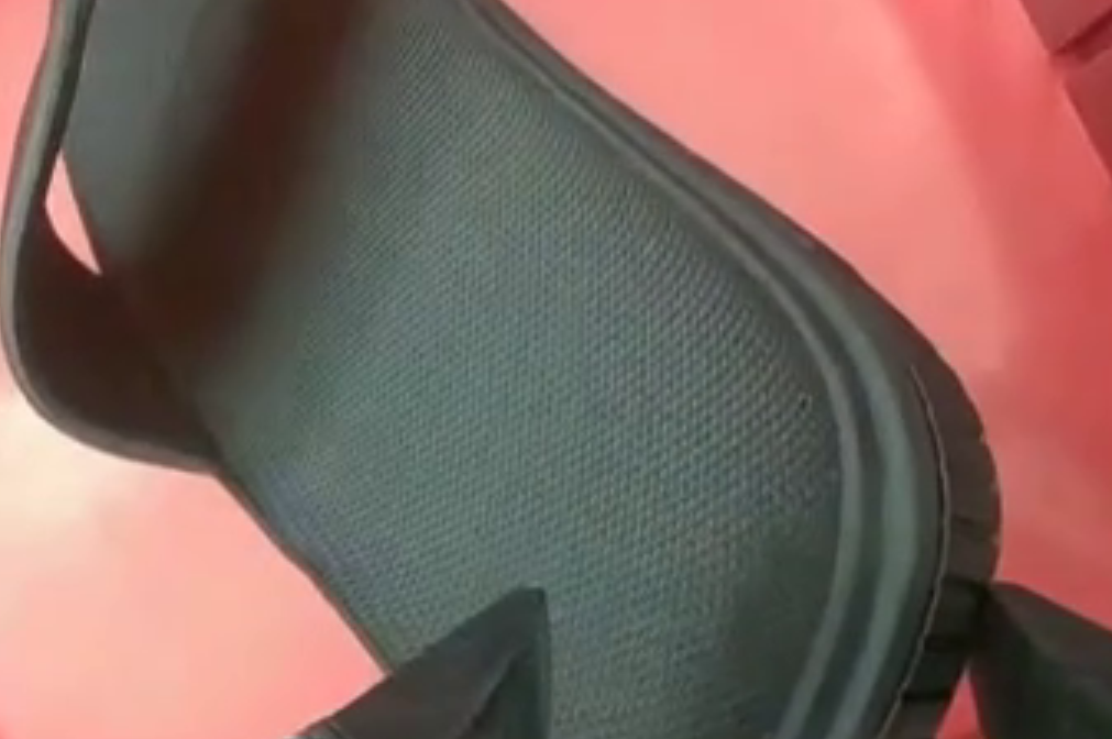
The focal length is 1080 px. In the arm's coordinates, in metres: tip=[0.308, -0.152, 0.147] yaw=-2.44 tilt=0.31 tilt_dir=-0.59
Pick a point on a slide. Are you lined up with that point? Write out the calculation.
Slide: at (496, 466)
Spot straight below the gripper: (768, 588)
Gap right in the image ≈ -0.041 m
Gap up in the image ≈ 0.011 m
Image right, in the arm's axes = (cos(yaw), sin(yaw)) = (cos(-2.44), sin(-2.44)) = (-0.764, -0.645)
Image up, in the arm's axes = (-sin(yaw), cos(yaw)) = (0.645, -0.764)
Move = gap right × image right + gap up × image up = -0.041 × (-0.764, -0.645) + 0.011 × (0.645, -0.764) = (0.038, 0.018) m
Target = tip + move = (0.308, -0.152) + (0.038, 0.018) = (0.346, -0.134) m
Distance to move = √(0.038² + 0.018²) = 0.042 m
Lined up (within 0.02 m)? 0.042 ≥ 0.02, so no
